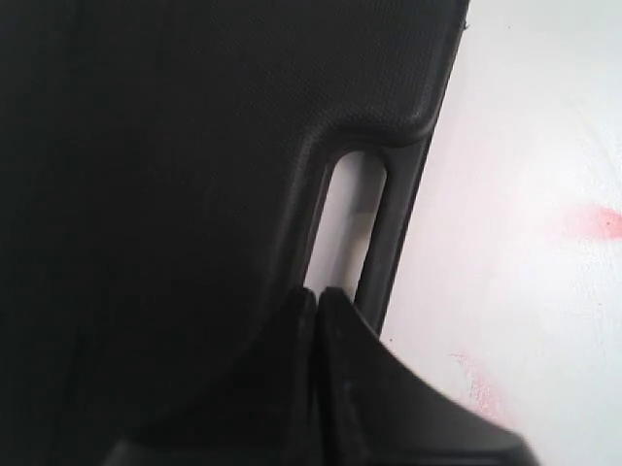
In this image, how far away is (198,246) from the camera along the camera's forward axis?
0.191 meters

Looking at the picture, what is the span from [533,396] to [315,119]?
16.2 centimetres

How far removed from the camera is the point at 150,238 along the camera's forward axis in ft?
0.637

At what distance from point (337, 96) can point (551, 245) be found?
0.124 metres

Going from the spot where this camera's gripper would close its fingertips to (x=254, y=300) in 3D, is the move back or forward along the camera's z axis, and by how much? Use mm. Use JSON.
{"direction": "forward", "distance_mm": 66}

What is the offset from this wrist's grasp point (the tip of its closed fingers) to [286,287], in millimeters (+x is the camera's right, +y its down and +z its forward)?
(-11, -4, 67)

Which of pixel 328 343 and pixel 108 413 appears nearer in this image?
pixel 328 343

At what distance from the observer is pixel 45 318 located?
0.658 feet

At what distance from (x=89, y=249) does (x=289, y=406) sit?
16.0 centimetres

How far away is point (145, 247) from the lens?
19.4 centimetres

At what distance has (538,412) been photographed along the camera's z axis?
0.223 m

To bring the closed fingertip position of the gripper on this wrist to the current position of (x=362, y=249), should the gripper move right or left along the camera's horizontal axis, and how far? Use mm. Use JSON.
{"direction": "right", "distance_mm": 24}

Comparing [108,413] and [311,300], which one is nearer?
[311,300]

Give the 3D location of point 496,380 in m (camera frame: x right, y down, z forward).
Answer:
(0.087, 0.078, 0.226)

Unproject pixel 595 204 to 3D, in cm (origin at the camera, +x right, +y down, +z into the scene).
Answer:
(13.1, -0.4, 22.3)

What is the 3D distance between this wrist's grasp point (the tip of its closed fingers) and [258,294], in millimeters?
69

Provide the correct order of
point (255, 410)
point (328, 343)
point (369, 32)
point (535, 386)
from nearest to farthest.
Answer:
point (255, 410), point (328, 343), point (369, 32), point (535, 386)

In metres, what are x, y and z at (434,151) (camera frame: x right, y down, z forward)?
(0.061, -0.030, 0.234)

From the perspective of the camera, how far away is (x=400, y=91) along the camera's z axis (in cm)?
18.3

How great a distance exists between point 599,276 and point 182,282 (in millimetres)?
186

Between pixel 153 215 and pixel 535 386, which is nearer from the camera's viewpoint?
pixel 153 215

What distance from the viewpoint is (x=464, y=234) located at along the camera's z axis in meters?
0.231

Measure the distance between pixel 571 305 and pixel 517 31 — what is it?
131 mm

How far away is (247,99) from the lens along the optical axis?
19.1cm

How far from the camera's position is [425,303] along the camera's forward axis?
23.2 cm

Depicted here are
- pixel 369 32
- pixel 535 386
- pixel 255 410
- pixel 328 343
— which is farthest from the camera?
pixel 535 386

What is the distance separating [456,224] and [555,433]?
10.5 cm
